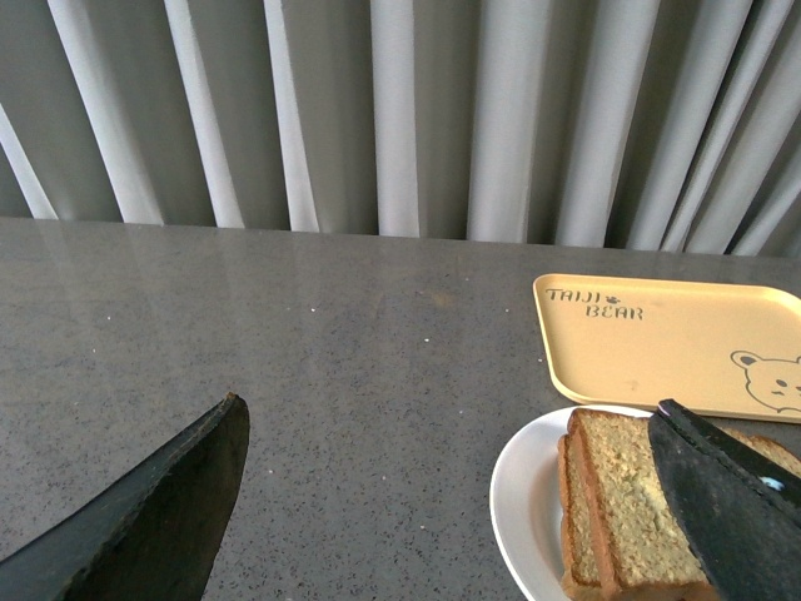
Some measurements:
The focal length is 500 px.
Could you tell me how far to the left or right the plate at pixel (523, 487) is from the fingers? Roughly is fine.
Right by 8 cm.
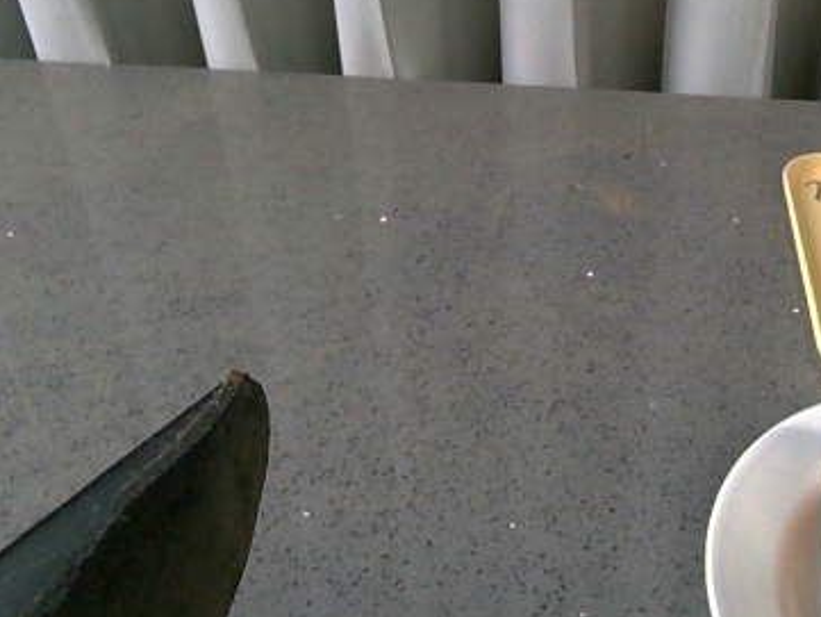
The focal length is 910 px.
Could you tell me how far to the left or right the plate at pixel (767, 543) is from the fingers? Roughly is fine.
Right by 8 cm.
